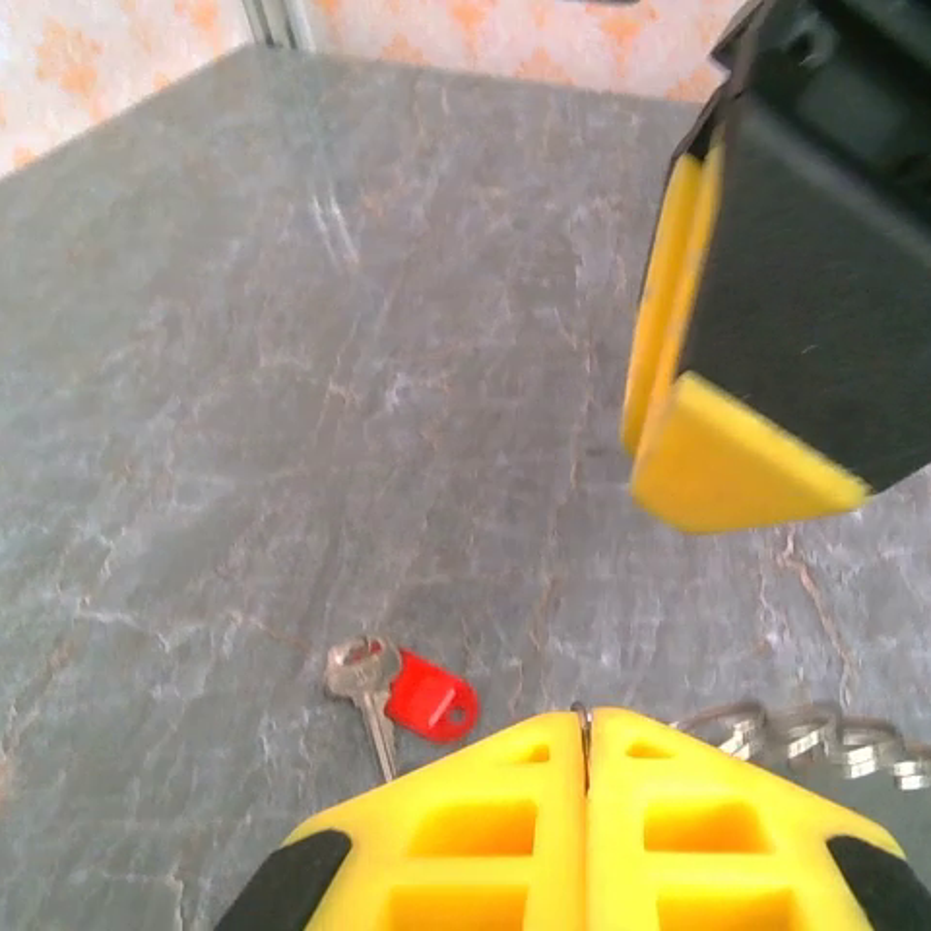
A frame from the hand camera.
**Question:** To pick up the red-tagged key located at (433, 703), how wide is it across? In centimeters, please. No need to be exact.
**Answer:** Approximately 2cm.

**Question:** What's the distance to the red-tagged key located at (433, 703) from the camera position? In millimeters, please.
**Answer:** Approximately 252mm.

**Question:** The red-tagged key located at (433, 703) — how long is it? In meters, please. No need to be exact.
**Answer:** Approximately 0.03m.

